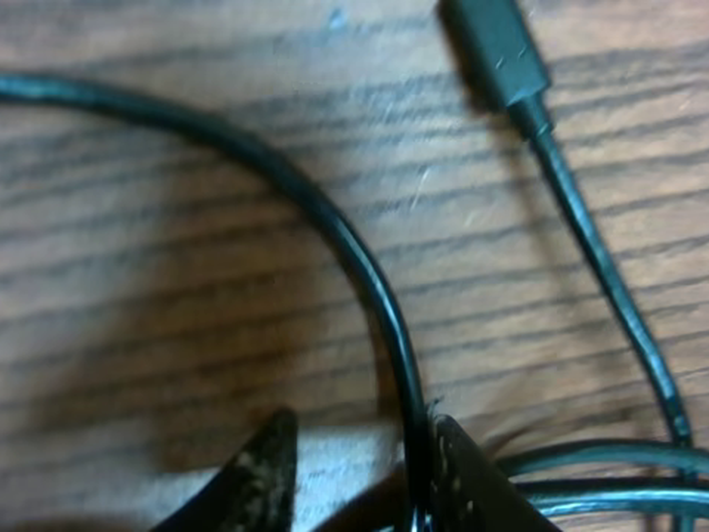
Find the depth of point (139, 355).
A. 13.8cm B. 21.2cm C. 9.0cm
C
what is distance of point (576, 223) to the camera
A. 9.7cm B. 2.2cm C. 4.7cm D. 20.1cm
A
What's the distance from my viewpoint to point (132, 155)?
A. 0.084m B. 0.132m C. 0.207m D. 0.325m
A
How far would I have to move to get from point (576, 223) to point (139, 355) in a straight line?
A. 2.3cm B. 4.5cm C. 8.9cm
C
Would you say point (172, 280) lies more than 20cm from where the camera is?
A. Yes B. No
B
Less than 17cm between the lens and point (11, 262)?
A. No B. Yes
B
